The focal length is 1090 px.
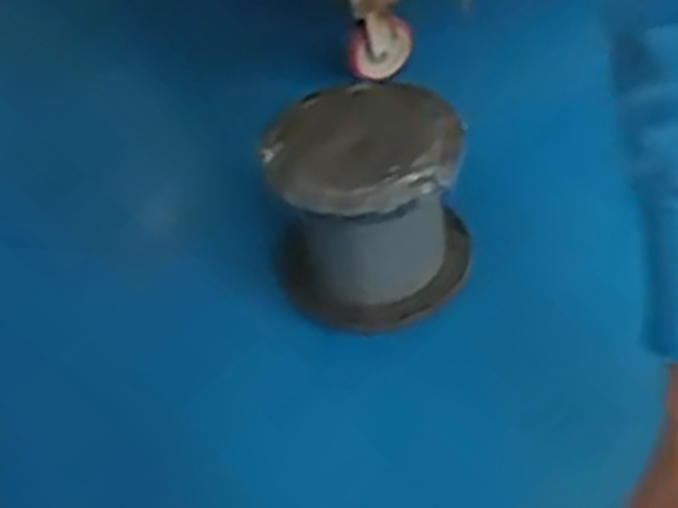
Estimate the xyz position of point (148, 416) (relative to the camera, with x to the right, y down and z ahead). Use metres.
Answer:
(-0.323, 0.276, 1.887)

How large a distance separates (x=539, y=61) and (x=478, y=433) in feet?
2.28

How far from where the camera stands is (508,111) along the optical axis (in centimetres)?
194.3

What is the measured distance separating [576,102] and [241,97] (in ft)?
2.02

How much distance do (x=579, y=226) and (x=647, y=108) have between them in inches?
62.23

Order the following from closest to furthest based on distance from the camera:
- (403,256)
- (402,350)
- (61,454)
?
(403,256)
(61,454)
(402,350)

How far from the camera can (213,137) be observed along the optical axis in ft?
6.41

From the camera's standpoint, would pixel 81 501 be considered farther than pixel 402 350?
No

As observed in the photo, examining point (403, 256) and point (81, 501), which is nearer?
point (403, 256)

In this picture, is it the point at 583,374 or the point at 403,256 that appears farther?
the point at 583,374

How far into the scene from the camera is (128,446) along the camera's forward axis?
6.136 ft

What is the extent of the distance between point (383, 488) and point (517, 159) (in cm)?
63.9

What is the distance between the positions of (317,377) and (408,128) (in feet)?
2.31

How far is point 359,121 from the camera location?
1.44 m

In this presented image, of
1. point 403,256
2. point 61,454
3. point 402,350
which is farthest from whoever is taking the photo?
point 402,350

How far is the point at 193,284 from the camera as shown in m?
1.90

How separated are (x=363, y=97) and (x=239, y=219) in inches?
20.81

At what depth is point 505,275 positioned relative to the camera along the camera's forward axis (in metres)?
1.99

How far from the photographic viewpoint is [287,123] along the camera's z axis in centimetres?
145.3

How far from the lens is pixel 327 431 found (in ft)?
6.52

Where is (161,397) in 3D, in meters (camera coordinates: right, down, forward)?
(-0.304, 0.247, 1.904)

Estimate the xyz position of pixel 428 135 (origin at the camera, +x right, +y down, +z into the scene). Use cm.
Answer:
(11.4, -15.1, 139.3)

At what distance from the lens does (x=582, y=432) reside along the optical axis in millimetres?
2066
